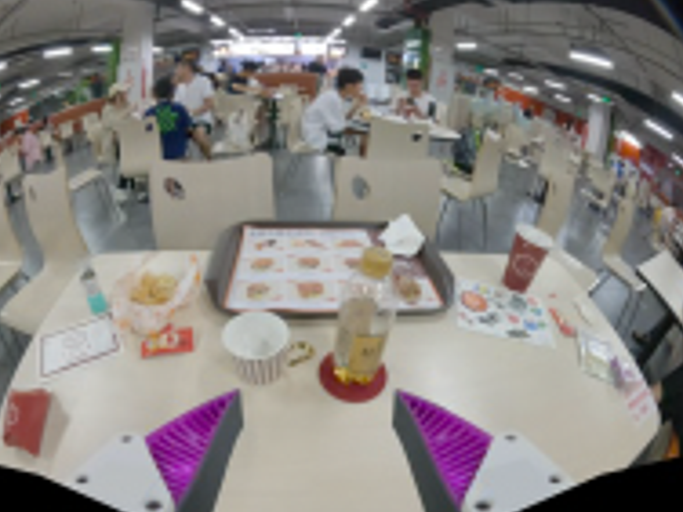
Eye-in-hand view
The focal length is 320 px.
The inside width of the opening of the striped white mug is 7.4 cm.
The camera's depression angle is 33 degrees.
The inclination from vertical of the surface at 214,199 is 16 degrees.
